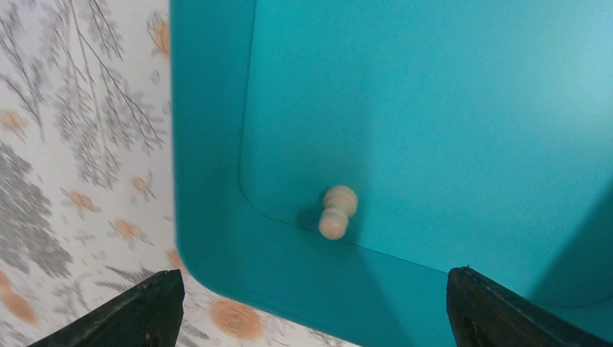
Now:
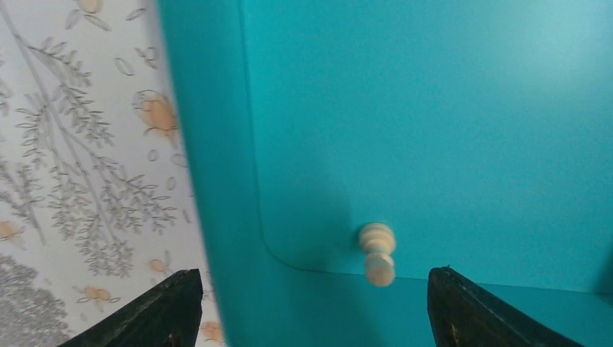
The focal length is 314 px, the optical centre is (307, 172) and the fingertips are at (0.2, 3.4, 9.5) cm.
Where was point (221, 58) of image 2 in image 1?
out of view
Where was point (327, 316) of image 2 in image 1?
[279, 258]
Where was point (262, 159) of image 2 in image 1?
[254, 103]
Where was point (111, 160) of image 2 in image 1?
[117, 74]
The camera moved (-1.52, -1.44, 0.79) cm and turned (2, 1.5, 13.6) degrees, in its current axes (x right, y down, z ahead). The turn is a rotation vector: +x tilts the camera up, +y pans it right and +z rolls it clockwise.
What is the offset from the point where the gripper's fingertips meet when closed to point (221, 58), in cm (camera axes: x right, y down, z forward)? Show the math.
Same point in image 1: out of view, so can't triangulate
Depth ≈ 10.3 cm
Right of the camera = (x - centre x) · depth / focal length = (221 - 307) · 10.3 / 314 = -2.8 cm
Down from the camera = (y - centre y) · depth / focal length = (58 - 172) · 10.3 / 314 = -3.7 cm
From the fingertips = (right, down, depth) - fingertips = (-2.8, -3.7, 10.3) - (0.2, 3.4, 9.5) = (-3.0, -7.1, 0.8) cm
Between the fingers? no
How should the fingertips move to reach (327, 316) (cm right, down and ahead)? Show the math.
Same point in image 1: (279, 258)
Lens distortion: small
With the camera's turn undone = (279, 258) rotated by (-2, -1.5, -13.6) degrees = (293, 275)
Parallax in y = 275 - 316 = -41 px
Pixels from centre = 275 - 172 = 103 px
Depth = (focal length · move down - pixels from centre · move ahead) / parallax = (314 · (-1.44) - 103 · 0.79) / (-41) = (-452.16 - 81.37) / (-41) = -533.53 / (-41) = 13.0 cm
Right of the camera = (x - centre x) · depth / focal length = (327 - 307) · 13.0 / 314 = 0.8 cm
Down from the camera = (y - centre y) · depth / focal length = (316 - 172) · 13.0 / 314 = 6.0 cm
From the fingertips = (right, down, depth) - fingertips = (0.8, 6.0, 13.0) - (0.2, 3.4, 9.5) = (0.6, 2.6, 3.5) cm
Between the fingers? no
